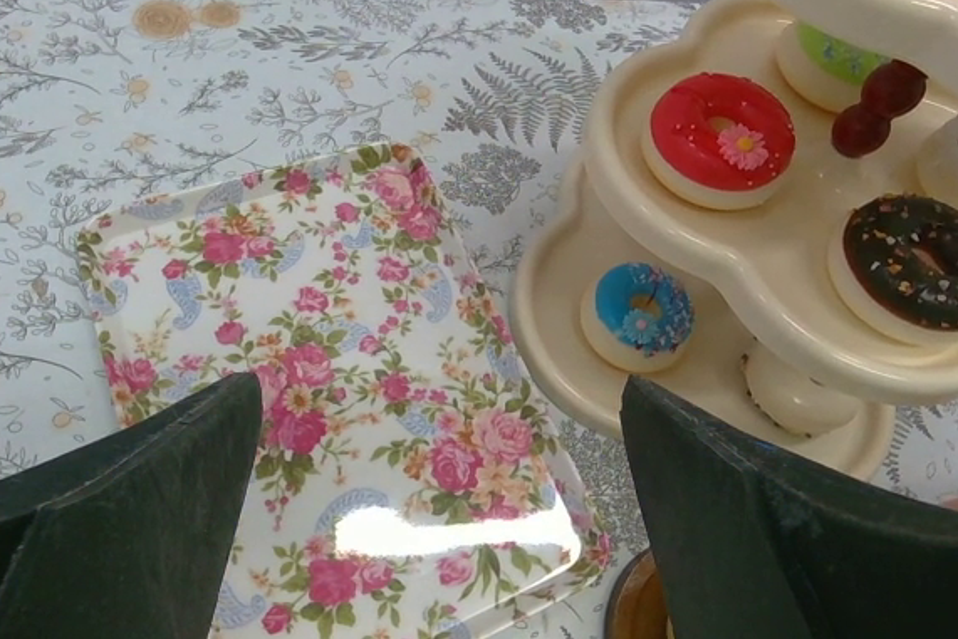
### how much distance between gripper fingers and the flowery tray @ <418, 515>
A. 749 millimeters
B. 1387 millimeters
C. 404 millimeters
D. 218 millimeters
D.

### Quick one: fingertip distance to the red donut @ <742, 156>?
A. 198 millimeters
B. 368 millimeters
A.

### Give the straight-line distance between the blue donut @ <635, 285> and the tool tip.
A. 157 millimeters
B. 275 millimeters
B.

